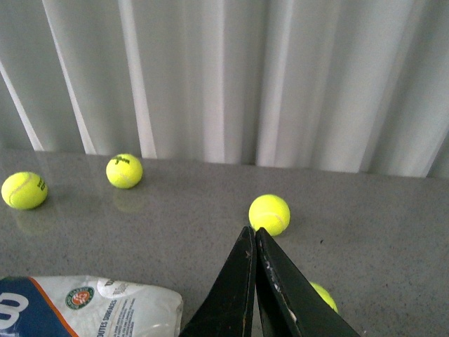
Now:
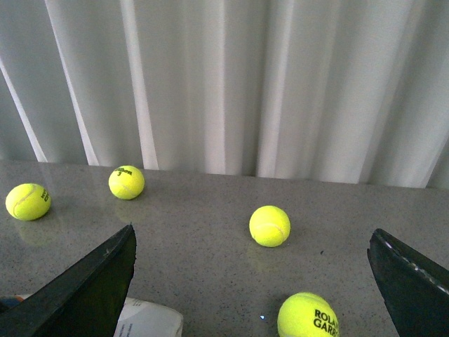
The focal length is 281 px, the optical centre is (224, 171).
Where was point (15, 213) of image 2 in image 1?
[11, 202]
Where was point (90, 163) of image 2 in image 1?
[87, 152]
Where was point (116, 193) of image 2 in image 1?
[114, 182]
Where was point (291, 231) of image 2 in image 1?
[291, 220]
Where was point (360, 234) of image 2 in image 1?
[360, 224]
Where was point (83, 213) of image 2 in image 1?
[81, 202]
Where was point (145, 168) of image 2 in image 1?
[143, 156]
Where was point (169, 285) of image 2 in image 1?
[168, 274]
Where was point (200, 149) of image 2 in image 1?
[199, 138]
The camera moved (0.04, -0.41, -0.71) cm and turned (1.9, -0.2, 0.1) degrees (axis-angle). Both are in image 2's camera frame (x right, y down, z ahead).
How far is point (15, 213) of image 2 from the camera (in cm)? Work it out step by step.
In image 1: (11, 202)
Lens distortion: small
Corrected for the turn = (11, 202) rotated by (-1.9, 0.2, -0.1) degrees = (12, 212)
Shift in x = 12 − 15 = -3 px, too small to triangulate
Depth ≈ 48.9 cm
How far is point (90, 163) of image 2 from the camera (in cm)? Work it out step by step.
In image 1: (87, 152)
Lens distortion: small
Corrected for the turn = (87, 152) rotated by (-1.9, 0.2, -0.1) degrees = (88, 162)
Shift in x = 88 − 90 = -2 px, too small to triangulate
Depth ≈ 70.1 cm
